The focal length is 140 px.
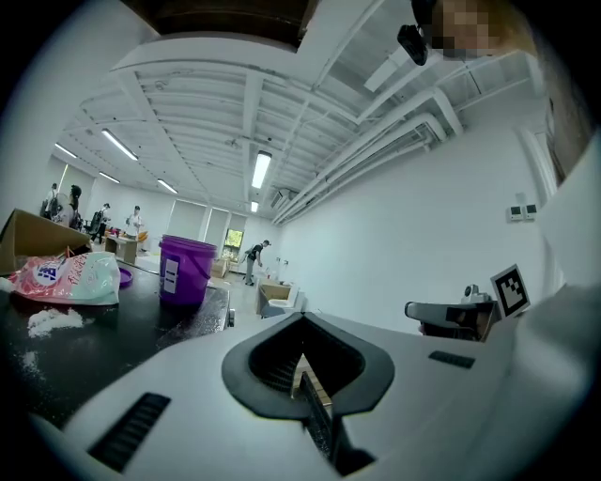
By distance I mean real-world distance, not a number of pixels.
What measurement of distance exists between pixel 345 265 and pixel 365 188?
1.062 meters

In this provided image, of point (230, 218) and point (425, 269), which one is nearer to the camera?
point (425, 269)

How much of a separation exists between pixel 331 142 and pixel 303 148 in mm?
433

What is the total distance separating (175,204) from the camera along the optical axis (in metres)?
3.363

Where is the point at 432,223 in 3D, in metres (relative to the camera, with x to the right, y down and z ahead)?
(1.051, -0.161, 0.887)

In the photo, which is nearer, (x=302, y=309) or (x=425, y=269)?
(x=425, y=269)

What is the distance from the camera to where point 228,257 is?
4.023 meters

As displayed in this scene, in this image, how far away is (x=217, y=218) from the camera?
3903mm

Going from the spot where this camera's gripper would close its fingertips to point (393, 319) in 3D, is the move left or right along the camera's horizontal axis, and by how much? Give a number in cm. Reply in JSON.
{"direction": "right", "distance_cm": 80.9}

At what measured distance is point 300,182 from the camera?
2.930 meters

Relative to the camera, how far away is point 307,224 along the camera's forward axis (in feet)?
10.852

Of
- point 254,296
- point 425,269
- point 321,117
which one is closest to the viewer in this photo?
point 425,269

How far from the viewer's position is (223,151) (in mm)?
2155

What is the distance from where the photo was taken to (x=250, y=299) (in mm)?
3203

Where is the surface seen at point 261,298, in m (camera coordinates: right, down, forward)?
(-0.528, 0.752, 1.834)

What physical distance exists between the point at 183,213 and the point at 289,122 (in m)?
3.935

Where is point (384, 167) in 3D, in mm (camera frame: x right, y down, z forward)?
(1007, -905, 1440)

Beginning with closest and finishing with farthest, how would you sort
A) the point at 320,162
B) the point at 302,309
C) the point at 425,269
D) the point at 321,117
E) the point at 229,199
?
1. the point at 425,269
2. the point at 321,117
3. the point at 320,162
4. the point at 302,309
5. the point at 229,199

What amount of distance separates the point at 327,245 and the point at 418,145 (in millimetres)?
1808

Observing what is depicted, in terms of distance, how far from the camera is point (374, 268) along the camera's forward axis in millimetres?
1379

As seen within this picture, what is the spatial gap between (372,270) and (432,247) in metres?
0.640

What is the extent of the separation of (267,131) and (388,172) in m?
1.656

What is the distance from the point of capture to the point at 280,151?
5.616 feet

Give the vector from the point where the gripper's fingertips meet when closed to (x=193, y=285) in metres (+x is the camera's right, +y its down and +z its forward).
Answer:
(-0.281, 0.054, 0.198)

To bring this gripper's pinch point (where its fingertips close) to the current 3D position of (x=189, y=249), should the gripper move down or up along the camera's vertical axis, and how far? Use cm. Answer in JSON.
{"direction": "up", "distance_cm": 3.9}

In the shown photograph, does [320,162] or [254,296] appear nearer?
[320,162]

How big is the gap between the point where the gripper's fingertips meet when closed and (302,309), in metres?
2.764
